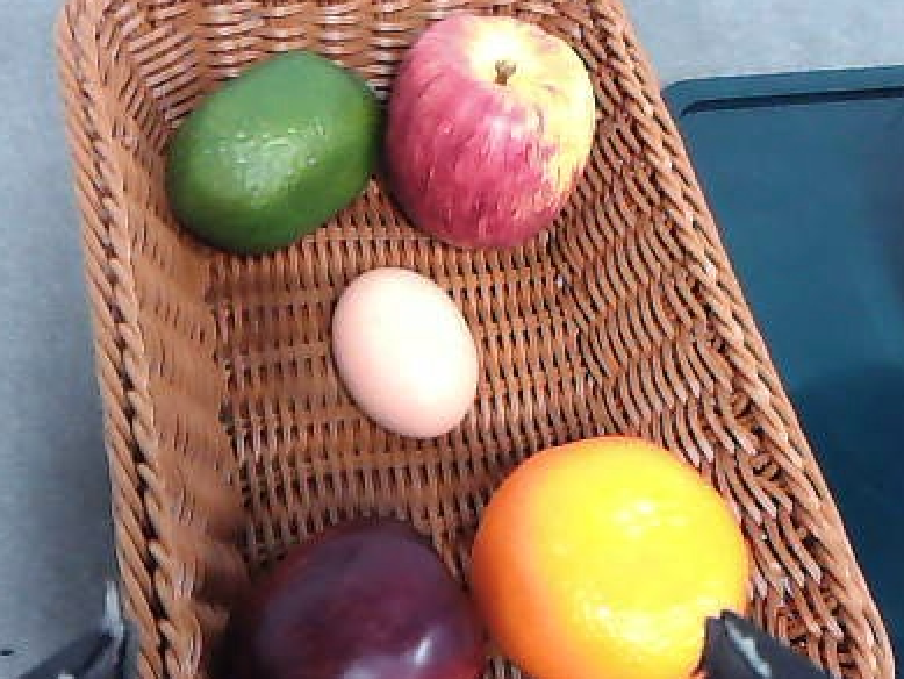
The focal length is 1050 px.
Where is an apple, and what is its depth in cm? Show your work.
Pixel: (489, 129)
Opposite edges: (482, 246), (498, 16)
Size in pixels = sqrt((498 - 482)^2 + (246 - 16)^2) = 231 px
Real size: about 7.6 cm
Depth = focal length * real size / size in pixels = 1050 * 7.6 / 231 = 34.5 cm
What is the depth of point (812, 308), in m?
0.42
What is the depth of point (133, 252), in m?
0.31
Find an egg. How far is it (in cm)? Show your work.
Pixel: (403, 338)
Opposite edges: (365, 273), (444, 431)
Size in pixels = sqrt((444 - 365)^2 + (431 - 273)^2) = 177 px
Real size: about 5.8 cm
Depth = focal length * real size / size in pixels = 1050 * 5.8 / 177 = 34.4 cm
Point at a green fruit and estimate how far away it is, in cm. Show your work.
Pixel: (277, 149)
Opposite edges: (185, 224), (363, 81)
Size in pixels = sqrt((363 - 185)^2 + (224 - 81)^2) = 228 px
Real size: about 7.7 cm
Depth = focal length * real size / size in pixels = 1050 * 7.7 / 228 = 35.5 cm
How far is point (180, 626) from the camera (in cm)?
26.0
